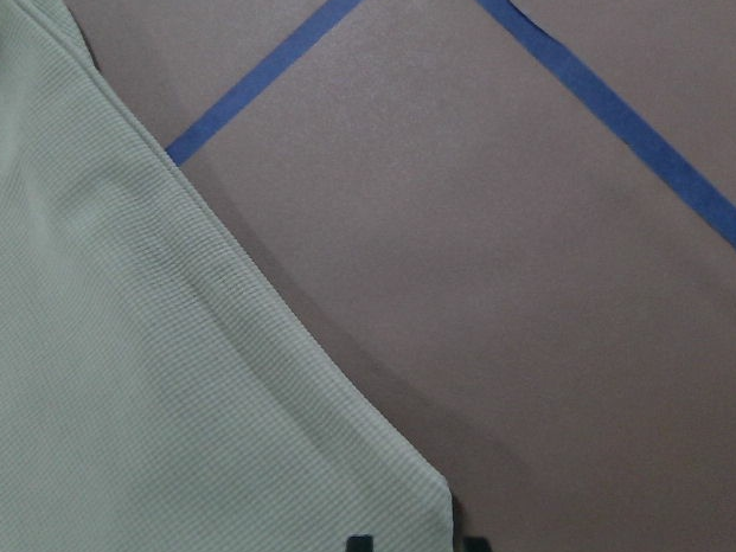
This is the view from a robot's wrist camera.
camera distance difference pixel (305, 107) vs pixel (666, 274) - 3.6 cm
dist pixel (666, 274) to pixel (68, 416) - 21.5 cm
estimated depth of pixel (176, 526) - 18.7 cm
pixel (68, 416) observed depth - 20.3 cm
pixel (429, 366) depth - 18.7 cm
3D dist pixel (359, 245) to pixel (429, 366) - 5.0 cm
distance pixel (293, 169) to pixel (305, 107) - 2.5 cm
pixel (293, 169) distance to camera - 20.8 cm
